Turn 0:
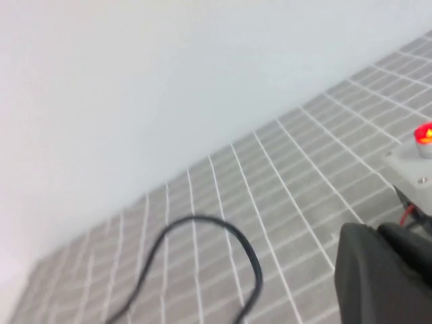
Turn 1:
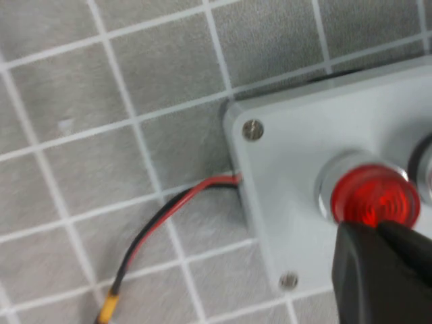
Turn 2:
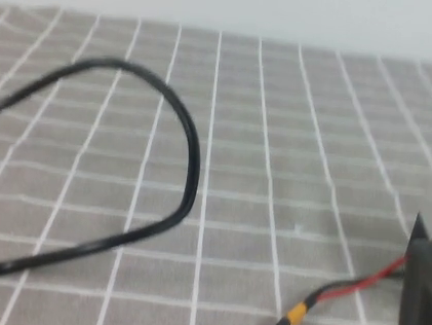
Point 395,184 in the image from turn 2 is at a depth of 49.9 cm.
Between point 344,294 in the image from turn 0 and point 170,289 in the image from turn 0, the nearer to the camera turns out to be point 344,294 in the image from turn 0.
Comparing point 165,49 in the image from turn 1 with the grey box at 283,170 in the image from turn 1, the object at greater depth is point 165,49 in the image from turn 1.
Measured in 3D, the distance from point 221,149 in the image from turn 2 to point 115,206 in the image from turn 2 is 12.4 cm.
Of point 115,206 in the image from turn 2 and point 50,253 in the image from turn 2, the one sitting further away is point 115,206 in the image from turn 2.
